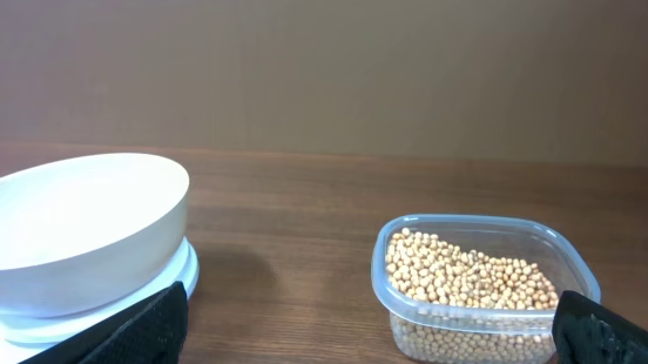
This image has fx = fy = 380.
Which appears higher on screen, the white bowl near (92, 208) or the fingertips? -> the white bowl near (92, 208)
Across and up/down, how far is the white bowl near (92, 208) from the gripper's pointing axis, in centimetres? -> 27.0 centimetres to the left, 11.4 centimetres down
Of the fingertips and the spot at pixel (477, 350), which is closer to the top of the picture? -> the fingertips
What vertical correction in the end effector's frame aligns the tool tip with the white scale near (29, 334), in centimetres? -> 14.1 centimetres down
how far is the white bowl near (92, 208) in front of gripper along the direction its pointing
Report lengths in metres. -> 0.239 metres
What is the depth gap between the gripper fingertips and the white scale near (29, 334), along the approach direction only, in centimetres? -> 11.6 centimetres
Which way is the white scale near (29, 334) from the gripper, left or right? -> left
